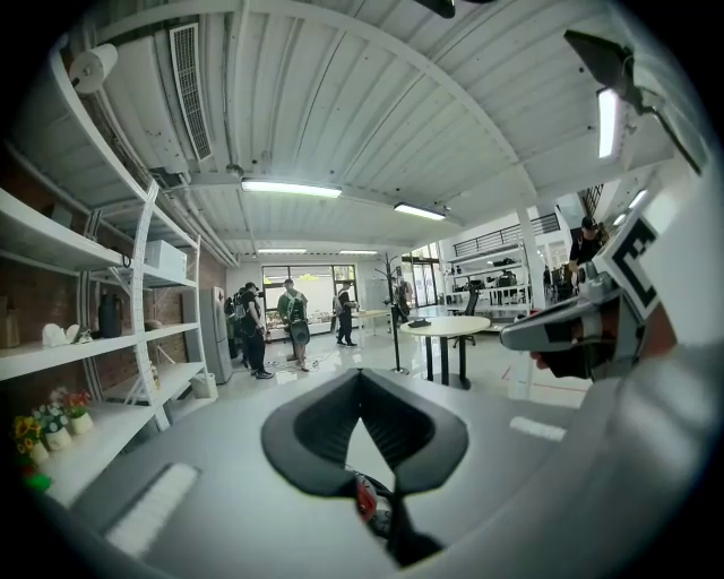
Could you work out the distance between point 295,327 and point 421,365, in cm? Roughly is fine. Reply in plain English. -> Straight-line distance, point 295,327 to point 421,365: 218 centimeters.
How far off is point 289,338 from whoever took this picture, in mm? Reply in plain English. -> The range from the camera to point 289,338 is 5223 millimeters.
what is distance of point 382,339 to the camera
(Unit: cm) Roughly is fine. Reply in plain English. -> The camera is separated from point 382,339 by 433 centimeters.
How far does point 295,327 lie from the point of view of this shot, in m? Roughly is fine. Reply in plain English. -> Along the camera's viewing axis, point 295,327 is 2.90 meters out.
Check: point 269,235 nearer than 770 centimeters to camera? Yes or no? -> yes
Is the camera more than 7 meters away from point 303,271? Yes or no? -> no
